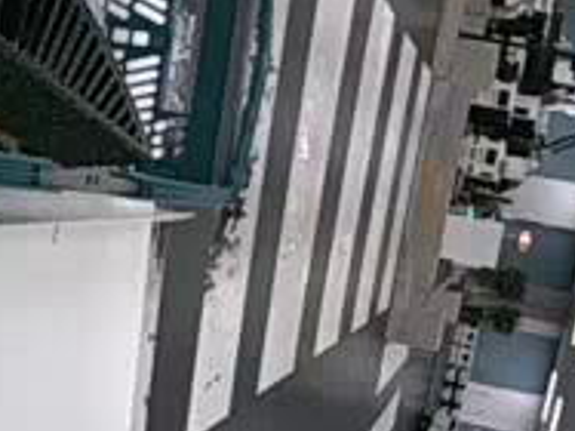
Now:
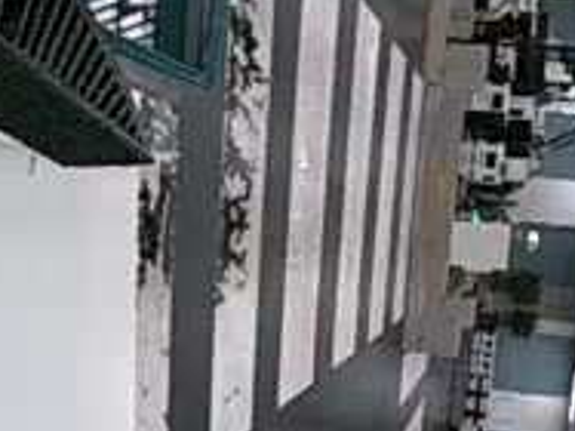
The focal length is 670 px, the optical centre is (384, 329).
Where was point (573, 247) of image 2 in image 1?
[563, 249]
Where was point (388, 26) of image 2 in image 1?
[402, 15]
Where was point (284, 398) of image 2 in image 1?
[263, 385]
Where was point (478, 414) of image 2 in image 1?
[453, 404]
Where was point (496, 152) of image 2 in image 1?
[497, 149]
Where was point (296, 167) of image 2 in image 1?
[297, 158]
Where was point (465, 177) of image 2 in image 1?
[464, 170]
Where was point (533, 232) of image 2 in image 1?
[525, 231]
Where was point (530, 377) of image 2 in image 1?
[508, 372]
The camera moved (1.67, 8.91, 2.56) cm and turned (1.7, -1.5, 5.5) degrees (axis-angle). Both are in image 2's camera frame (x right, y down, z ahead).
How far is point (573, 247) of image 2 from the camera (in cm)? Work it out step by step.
Match in image 1: (563, 249)
Lens distortion: small
Corrected for the turn = (563, 249) rotated by (-1.7, 1.5, -5.5) degrees = (574, 251)
Disparity in y = 251 − 247 = 4 px, too small to triangulate
Depth by eye ≈ 1221.9 cm
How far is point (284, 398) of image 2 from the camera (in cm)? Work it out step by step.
Match in image 1: (263, 385)
Lens distortion: small
Corrected for the turn = (263, 385) rotated by (-1.7, 1.5, -5.5) degrees = (288, 415)
Disparity in y = 415 − 398 = 17 px
Pixels from centre = 415 − 329 = 86 px
Depth = (focal length × move down − pixels from centre × move ahead) ÷ disparity = (670 × 8.91 − 86 × 2.56) ÷ 17 = (5969.7 − 220.16) ÷ 17 = 5749.54 ÷ 17 = 338.2 cm
